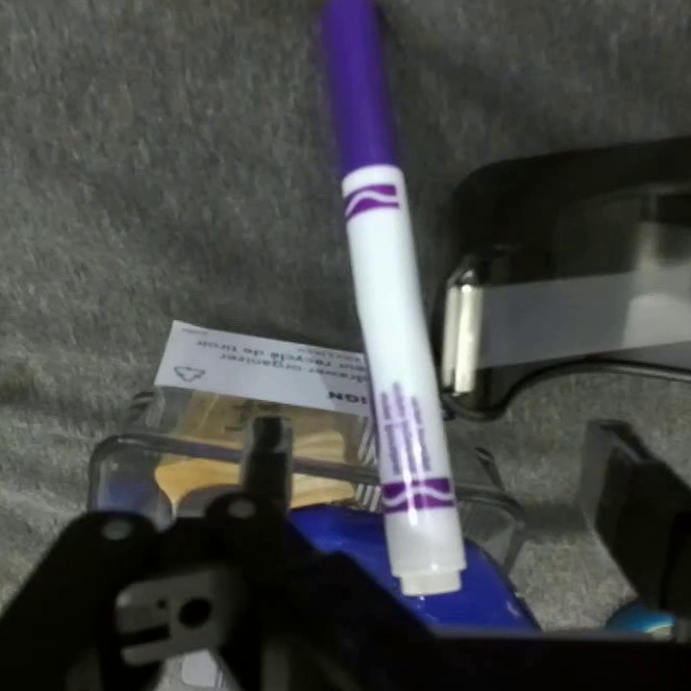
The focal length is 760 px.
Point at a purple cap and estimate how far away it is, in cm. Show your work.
Location: (352, 40)
Edge pixels: (330, 89), (384, 82)
Span in the image = √((384 - 330)² + (89 - 82)²) = 54 px
Real span ≈ 1.4 cm
Distance = focal length × real span / span in the image = 760 × 1.4 / 54 = 19.7 cm
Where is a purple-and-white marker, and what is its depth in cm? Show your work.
Location: (426, 553)
Edge pixels: (356, 300), (419, 292)
Span in the image = √((419 - 356)² + (300 - 292)²) = 64 px
Real span ≈ 1.5 cm
Distance = focal length × real span / span in the image = 760 × 1.5 / 64 = 17.8 cm
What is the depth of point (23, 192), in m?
0.231
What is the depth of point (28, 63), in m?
0.212
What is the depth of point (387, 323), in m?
0.175
